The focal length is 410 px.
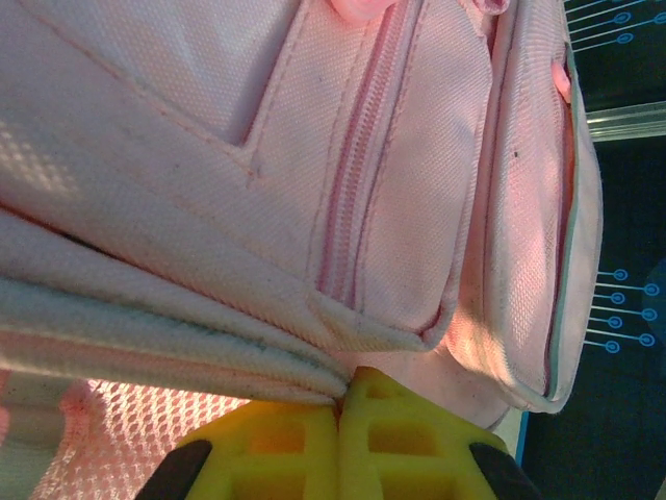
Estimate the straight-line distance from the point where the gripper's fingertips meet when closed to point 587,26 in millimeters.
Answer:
651

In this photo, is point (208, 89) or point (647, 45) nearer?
point (208, 89)

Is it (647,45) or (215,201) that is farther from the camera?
(647,45)

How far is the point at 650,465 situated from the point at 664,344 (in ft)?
0.525

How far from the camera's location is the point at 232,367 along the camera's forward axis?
6.7 centimetres

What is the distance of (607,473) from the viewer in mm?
552

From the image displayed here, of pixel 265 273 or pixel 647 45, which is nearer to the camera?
pixel 265 273

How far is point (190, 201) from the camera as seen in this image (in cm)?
6.6

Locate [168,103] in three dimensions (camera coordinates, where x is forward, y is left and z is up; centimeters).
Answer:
(6.5, 2.7, 2.4)

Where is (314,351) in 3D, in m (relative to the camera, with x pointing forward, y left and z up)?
(0.078, 0.003, -0.020)

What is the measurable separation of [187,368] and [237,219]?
0.086 ft

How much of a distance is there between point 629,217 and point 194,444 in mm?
756

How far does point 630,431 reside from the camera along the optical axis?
1.806 ft

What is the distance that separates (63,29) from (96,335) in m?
0.042

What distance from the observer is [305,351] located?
7.6cm

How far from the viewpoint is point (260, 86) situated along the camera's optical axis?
78 millimetres

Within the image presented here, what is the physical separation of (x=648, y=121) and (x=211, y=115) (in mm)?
795

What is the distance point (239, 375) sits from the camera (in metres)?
0.070

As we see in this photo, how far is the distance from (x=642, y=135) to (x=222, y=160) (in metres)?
0.793

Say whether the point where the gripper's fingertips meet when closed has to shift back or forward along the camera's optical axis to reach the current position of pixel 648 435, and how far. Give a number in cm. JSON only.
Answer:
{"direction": "forward", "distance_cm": 44.5}

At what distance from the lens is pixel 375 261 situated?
9.4cm

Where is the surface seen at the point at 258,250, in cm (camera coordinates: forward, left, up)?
(7.4, 1.4, 0.0)

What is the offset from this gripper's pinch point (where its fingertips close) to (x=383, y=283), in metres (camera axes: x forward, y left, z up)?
(0.002, -0.011, 0.026)

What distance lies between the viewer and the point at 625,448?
1.799ft

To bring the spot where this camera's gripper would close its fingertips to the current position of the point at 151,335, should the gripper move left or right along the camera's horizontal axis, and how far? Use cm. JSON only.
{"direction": "left", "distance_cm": 2.8}
